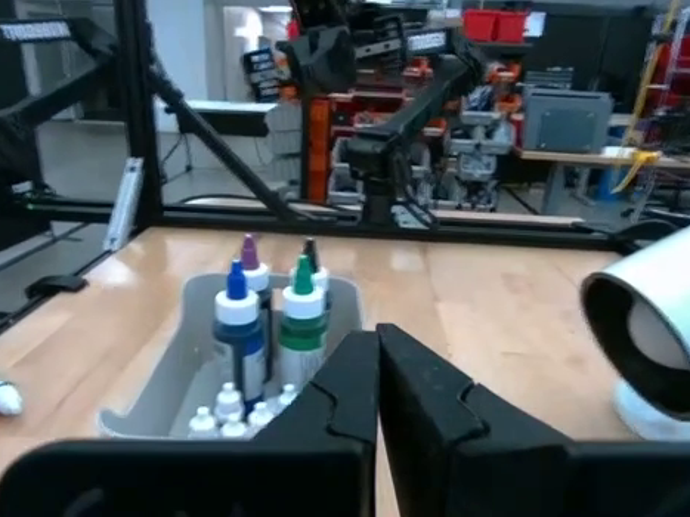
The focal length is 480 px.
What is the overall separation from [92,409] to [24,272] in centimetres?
261.4

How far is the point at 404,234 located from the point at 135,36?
0.469 meters

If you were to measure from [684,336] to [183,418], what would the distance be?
0.320 meters

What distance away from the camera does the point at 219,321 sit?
30.8 cm

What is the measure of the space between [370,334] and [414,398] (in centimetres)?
2.6

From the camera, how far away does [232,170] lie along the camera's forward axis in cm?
70.5

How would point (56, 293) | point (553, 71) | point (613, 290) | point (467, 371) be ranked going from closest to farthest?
point (613, 290) → point (467, 371) → point (56, 293) → point (553, 71)

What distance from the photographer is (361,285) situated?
0.573 metres

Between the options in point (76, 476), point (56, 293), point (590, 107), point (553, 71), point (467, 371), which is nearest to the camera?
point (76, 476)

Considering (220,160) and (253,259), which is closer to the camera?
(253,259)

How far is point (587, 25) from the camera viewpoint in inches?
139.20

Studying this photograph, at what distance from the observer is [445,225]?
0.749 meters

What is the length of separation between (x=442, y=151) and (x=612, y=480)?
2321 millimetres

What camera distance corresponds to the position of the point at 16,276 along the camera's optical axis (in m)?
2.415

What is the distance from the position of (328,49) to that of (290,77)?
0.227 feet

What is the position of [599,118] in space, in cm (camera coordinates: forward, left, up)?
(209.9, -109.7, 60.4)

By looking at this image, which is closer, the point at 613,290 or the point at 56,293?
the point at 613,290

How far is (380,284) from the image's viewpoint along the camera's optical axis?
58.0 cm

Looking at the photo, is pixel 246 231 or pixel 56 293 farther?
pixel 246 231

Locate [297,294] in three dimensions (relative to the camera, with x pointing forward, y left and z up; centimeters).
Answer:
(32.0, 3.2, -2.4)

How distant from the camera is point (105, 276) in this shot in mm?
561

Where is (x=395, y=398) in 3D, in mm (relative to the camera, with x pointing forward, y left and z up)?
(85, -9, -25)

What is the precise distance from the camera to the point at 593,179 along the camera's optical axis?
11.761ft
